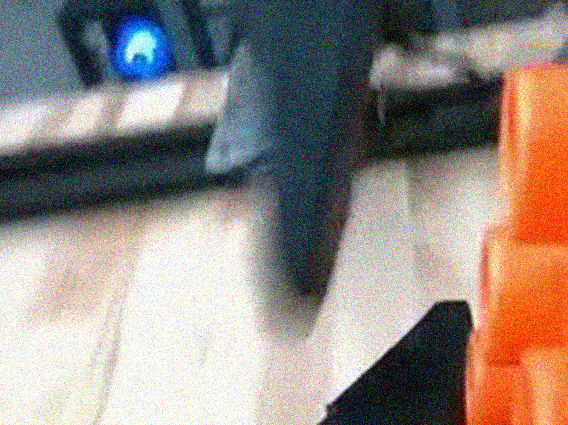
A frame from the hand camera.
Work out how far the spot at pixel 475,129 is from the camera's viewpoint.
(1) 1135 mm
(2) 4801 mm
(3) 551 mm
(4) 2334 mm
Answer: 3
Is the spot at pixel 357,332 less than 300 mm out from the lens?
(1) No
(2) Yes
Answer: 1
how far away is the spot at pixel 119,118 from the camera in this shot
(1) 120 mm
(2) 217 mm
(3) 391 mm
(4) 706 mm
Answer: 4
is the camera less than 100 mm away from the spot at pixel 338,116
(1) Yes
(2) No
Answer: 1
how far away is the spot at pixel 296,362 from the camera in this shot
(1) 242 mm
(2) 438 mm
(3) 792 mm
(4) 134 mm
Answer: 2
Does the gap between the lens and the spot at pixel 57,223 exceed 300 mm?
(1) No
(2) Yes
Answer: 2
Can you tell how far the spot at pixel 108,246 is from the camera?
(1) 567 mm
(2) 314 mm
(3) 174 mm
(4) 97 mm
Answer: 1
